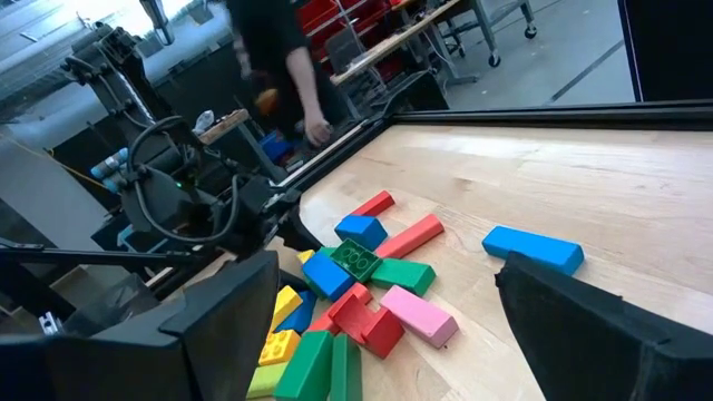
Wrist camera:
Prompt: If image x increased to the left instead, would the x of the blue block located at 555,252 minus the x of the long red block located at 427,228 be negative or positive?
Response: Negative

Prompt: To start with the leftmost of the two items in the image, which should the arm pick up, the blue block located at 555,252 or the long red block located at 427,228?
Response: The long red block

